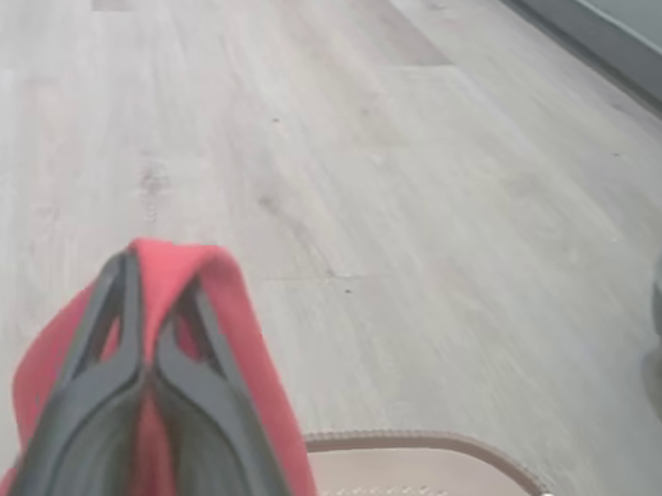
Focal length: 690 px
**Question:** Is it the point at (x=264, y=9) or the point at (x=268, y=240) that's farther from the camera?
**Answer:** The point at (x=264, y=9)

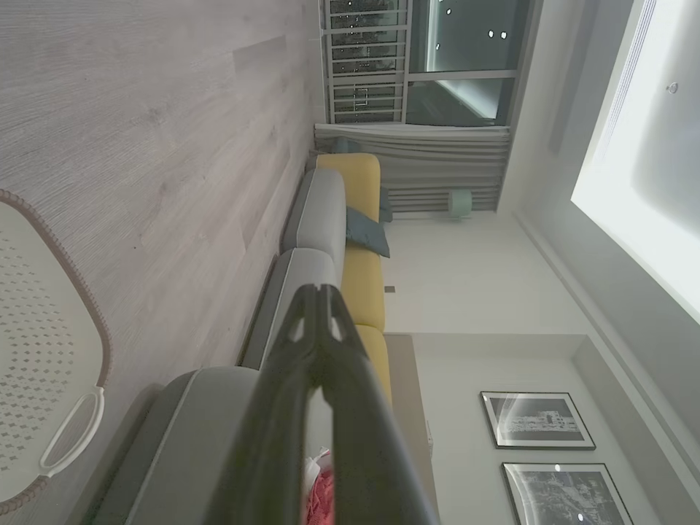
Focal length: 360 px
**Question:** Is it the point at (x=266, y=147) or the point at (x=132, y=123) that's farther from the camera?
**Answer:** The point at (x=266, y=147)

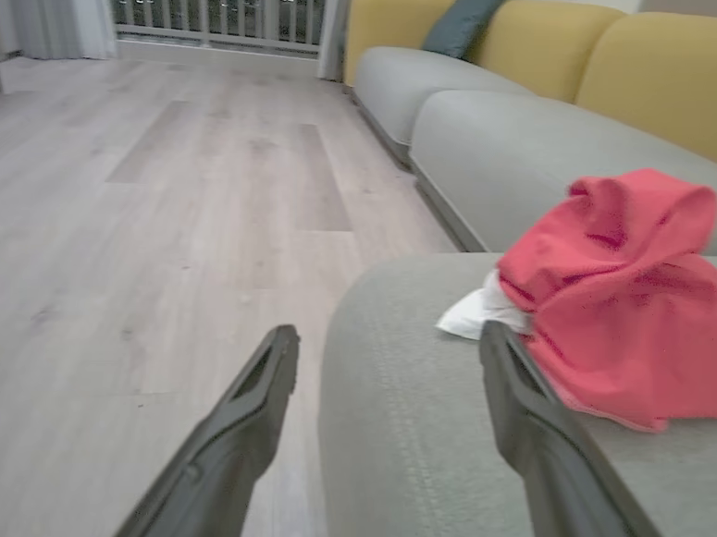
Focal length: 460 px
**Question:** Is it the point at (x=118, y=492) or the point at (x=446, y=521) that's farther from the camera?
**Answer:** The point at (x=118, y=492)

